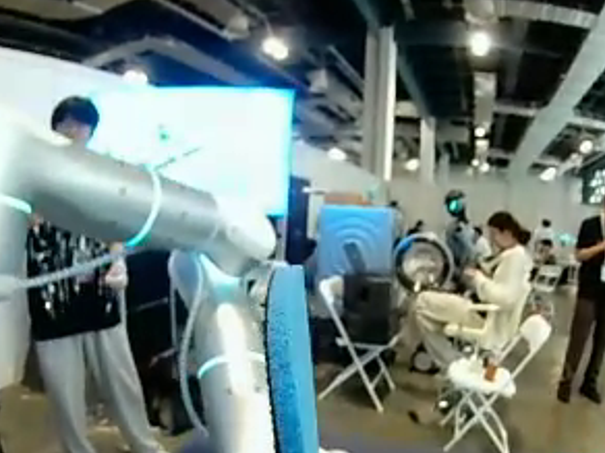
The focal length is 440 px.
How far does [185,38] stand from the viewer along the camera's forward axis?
204.57 inches

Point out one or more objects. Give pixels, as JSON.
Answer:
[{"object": "insole", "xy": [295, 373]}]

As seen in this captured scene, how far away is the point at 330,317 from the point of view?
287.2 cm

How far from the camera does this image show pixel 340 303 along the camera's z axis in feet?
9.282

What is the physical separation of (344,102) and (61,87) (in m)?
4.656

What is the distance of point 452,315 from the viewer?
251.9 cm

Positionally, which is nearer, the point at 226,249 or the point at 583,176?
the point at 226,249

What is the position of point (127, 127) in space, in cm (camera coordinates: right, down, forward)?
(-86.6, -54.2, 205.9)

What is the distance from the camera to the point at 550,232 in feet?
20.205

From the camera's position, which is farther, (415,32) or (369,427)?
(415,32)

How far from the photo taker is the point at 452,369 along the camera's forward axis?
2.163 m

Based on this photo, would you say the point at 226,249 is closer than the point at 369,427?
Yes

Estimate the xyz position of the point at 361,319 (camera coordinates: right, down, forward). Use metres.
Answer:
(0.376, 0.586, 2.709)

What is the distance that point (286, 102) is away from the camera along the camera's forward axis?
2.088 m

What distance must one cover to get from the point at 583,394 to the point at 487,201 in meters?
4.065

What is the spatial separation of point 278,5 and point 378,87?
1.778 metres

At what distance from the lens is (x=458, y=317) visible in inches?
97.75

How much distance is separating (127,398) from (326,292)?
1.557 meters
